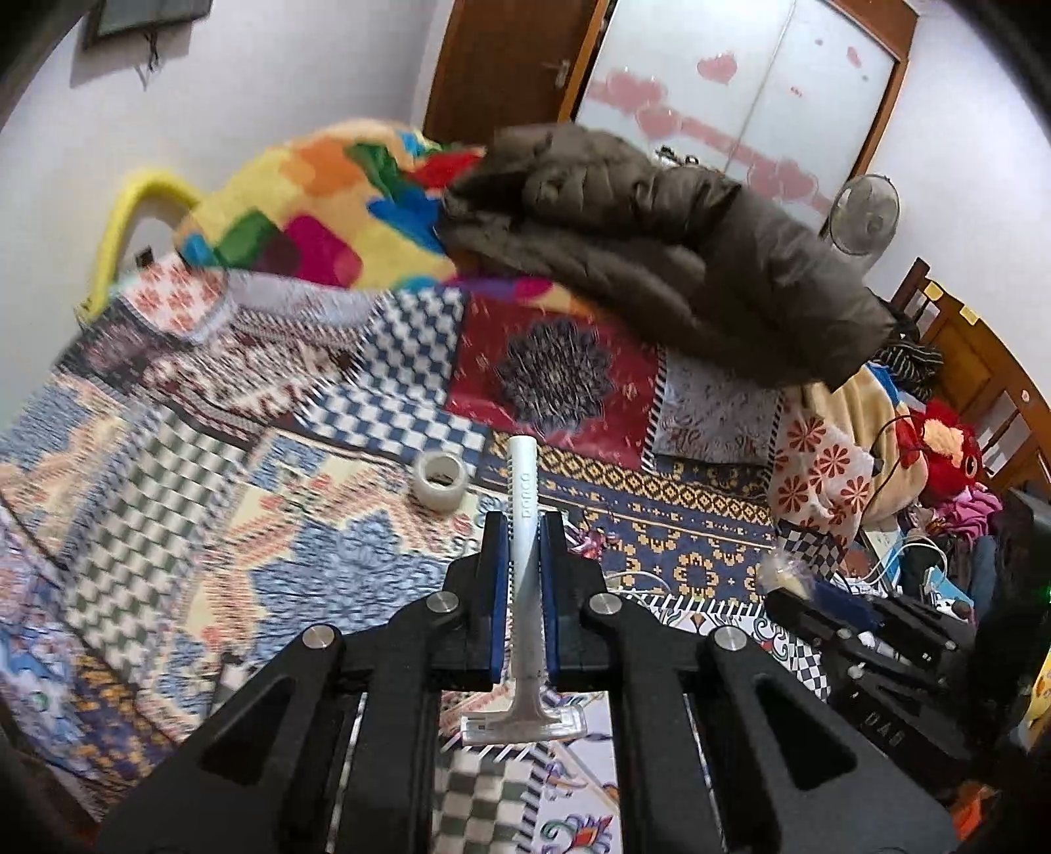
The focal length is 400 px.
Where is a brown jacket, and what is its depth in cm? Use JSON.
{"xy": [706, 268], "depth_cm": 33.0}
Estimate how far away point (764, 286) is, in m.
0.29
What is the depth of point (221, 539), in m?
0.21
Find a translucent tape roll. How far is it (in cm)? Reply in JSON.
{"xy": [439, 472], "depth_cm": 26.8}
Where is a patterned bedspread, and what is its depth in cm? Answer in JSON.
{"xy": [205, 481], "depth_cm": 22.8}
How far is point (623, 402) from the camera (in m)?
0.39
